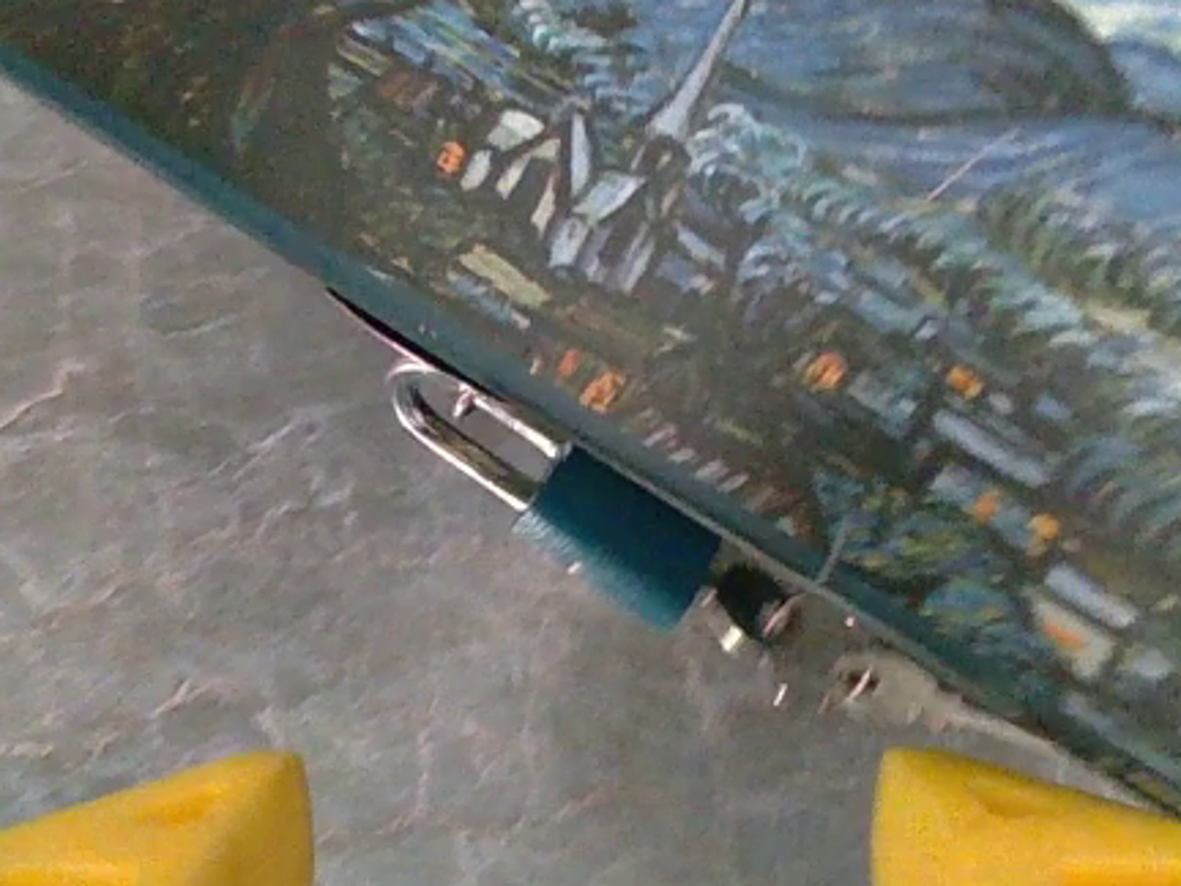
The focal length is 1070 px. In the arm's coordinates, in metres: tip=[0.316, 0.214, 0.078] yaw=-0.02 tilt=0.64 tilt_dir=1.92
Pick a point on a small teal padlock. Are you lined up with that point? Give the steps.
Small teal padlock: at (619, 531)
Spot straight below the gripper: (705, 701)
Error right in the image ≈ -0.007 m
Error up in the image ≈ 0.024 m
Image right, in the arm's axes = (cos(yaw), sin(yaw)) = (cos(-0.02), sin(-0.02)) = (1.000, -0.020)
Image up, in the arm's axes = (-sin(yaw), cos(yaw)) = (0.020, 1.000)
Move = error right × image right + error up × image up = -0.007 × (1.000, -0.020) + 0.024 × (0.020, 1.000) = (-0.007, 0.024) m
Target = tip + move = (0.316, 0.214) + (-0.007, 0.024) = (0.309, 0.238) m
Length of the move = √((-0.007)² + 0.024²) = 0.025 m
Lined up (within 0.02 m)? 0.025 ≥ 0.02, so no
